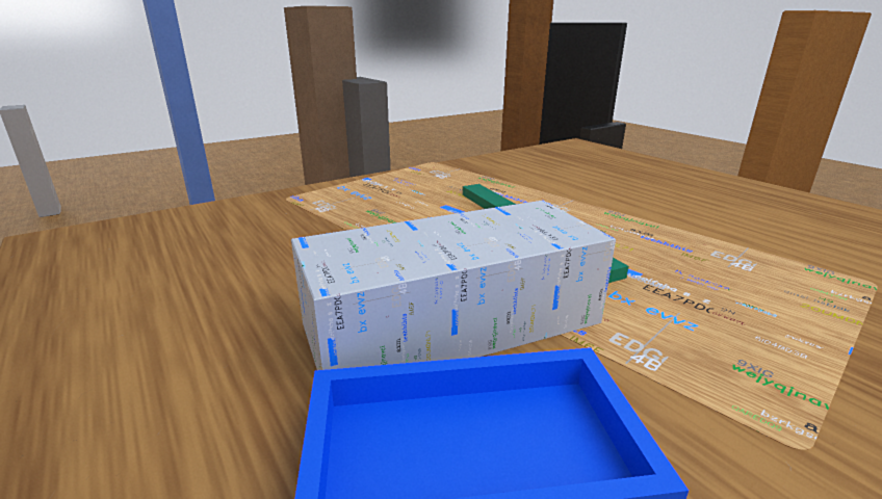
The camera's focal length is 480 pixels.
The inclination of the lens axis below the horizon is 25 degrees.
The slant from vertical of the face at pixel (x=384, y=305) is 0 degrees.
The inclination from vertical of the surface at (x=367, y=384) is 0 degrees.
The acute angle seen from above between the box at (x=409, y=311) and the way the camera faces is 66 degrees.
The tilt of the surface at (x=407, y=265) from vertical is 90 degrees.
